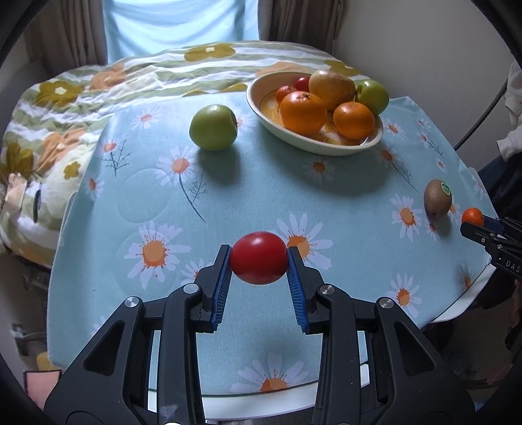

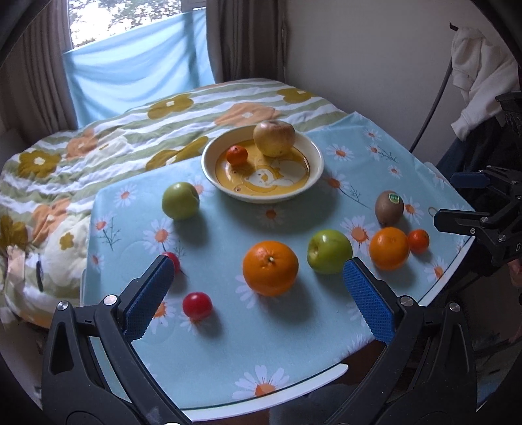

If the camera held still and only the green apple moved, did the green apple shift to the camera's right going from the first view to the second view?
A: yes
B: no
A
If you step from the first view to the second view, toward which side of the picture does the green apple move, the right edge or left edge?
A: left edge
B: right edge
B
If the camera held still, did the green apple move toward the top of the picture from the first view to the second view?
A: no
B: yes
A
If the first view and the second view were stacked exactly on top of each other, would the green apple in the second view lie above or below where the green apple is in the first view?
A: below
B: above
A
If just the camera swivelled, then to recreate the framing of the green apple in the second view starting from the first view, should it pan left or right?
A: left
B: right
A
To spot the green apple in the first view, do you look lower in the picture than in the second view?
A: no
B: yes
A
